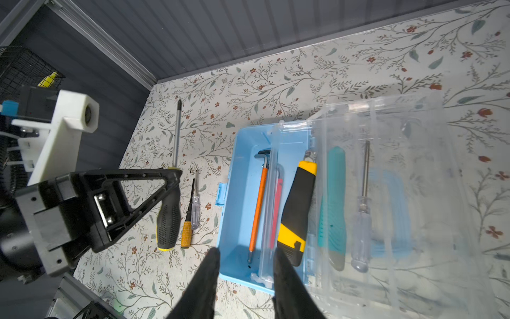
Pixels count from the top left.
I want to know the distance between the gripper fingertips and the teal knife at pixel x=332, y=206. Use a full sentence.
=> From the fingertips, the distance to the teal knife at pixel x=332, y=206 comes to 19.3cm.
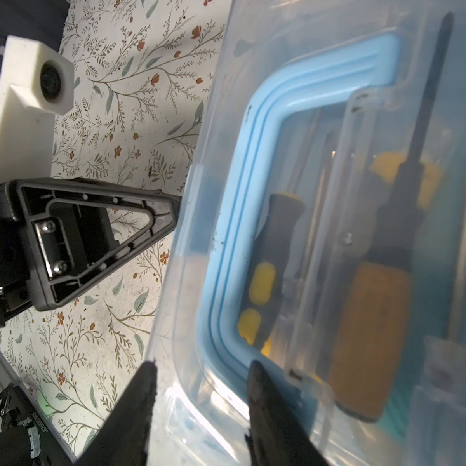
I want to know the distance between the gripper fingertips and the flat blue handle at pixel x=245, y=201. Use a full sentence.
=> From the fingertips, the distance to the flat blue handle at pixel x=245, y=201 comes to 6.5cm.
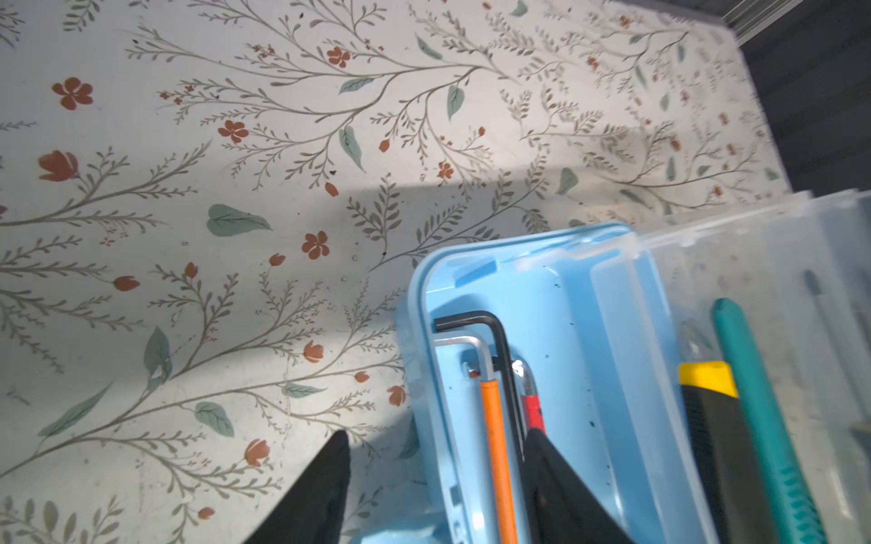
I want to know the distance between the gripper fingertips and the blue box at pixel x=556, y=301. Use a full sentence.
=> From the fingertips, the distance to the blue box at pixel x=556, y=301 comes to 17.9cm.
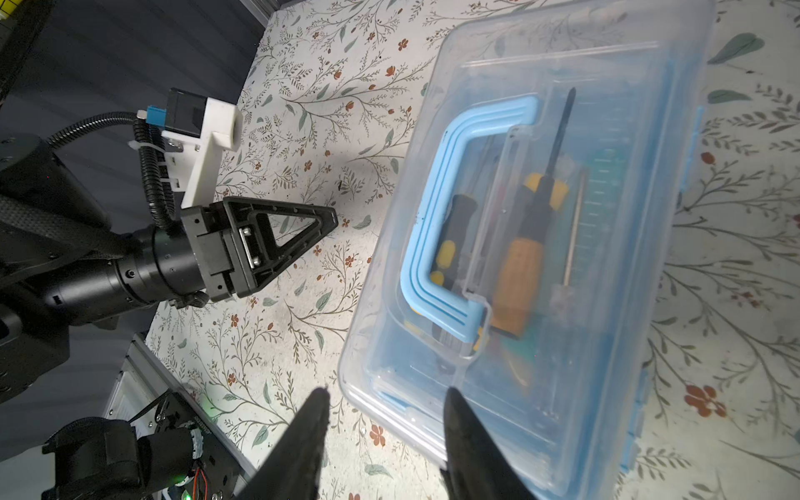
I want to know the distance between the gripper fingertips and the handle at pixel x=433, y=203. Use a full sentence.
=> From the fingertips, the distance to the handle at pixel x=433, y=203 comes to 11.1cm.
